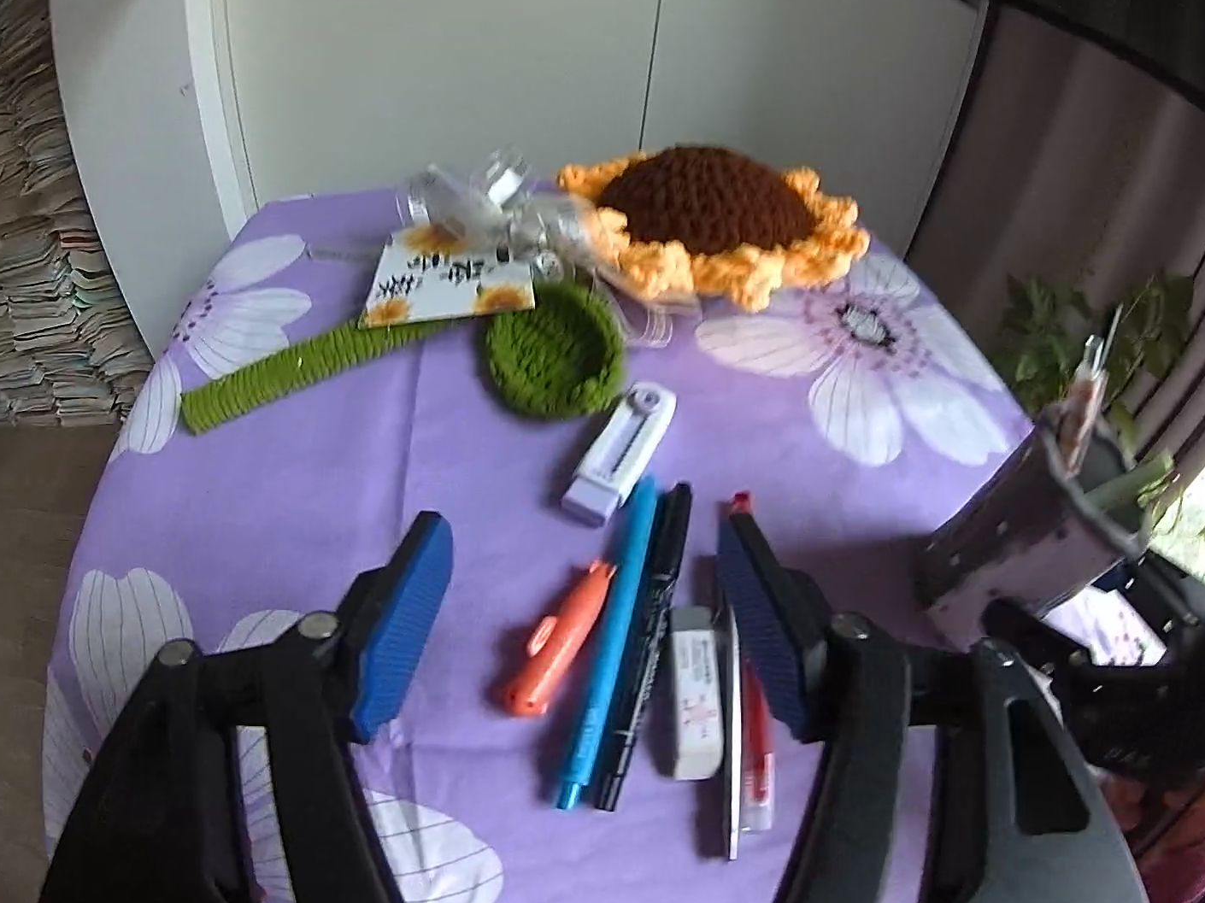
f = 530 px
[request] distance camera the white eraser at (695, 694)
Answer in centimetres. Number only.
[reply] 15.4
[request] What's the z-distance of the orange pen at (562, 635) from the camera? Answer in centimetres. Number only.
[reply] 16.6
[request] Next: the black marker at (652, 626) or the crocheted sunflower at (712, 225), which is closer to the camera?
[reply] black marker
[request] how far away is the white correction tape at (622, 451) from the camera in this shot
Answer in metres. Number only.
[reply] 0.225
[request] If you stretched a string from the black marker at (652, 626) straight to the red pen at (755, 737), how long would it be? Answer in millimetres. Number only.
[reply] 57
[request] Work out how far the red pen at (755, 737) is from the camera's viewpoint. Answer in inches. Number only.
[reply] 5.8
